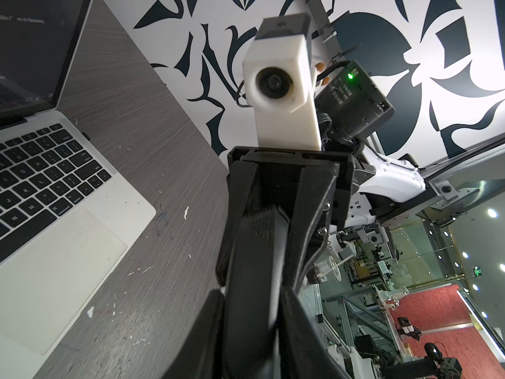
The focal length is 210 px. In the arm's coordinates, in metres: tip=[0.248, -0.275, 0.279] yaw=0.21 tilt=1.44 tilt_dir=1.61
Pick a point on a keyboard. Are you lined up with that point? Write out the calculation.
Keyboard: at (9, 187)
Spot straight below the gripper: below the image
Error right in the image ≈ -0.122 m
Error up in the image ≈ 0.145 m
Image right, in the arm's axes = (cos(yaw), sin(yaw)) = (cos(0.21), sin(0.21)) = (0.978, 0.208)
Image up, in the arm's axes = (-sin(yaw), cos(yaw)) = (-0.208, 0.978)
Move = error right × image right + error up × image up = -0.122 × (0.978, 0.208) + 0.145 × (-0.208, 0.978) = (-0.149, 0.116) m
Goal = tip + move = (0.248, -0.275) + (-0.149, 0.116) = (0.099, -0.159) m
Length of the move = √((-0.149)² + 0.116²) = 0.189 m
Lined up (within 0.02 m)? 0.189 ≥ 0.02, so no
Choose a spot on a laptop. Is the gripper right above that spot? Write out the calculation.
Laptop: at (43, 216)
Spot straight below the gripper: below the image
Error right in the image ≈ -0.078 m
Error up in the image ≈ 0.134 m
Image right, in the arm's axes = (cos(yaw), sin(yaw)) = (cos(0.21), sin(0.21)) = (0.978, 0.208)
Image up, in the arm's axes = (-sin(yaw), cos(yaw)) = (-0.208, 0.978)
Move = error right × image right + error up × image up = -0.078 × (0.978, 0.208) + 0.134 × (-0.208, 0.978) = (-0.104, 0.115) m
Goal = tip + move = (0.248, -0.275) + (-0.104, 0.115) = (0.144, -0.160) m
Length of the move = √((-0.104)² + 0.115²) = 0.155 m
Lined up (within 0.02 m)? 0.155 ≥ 0.02, so no
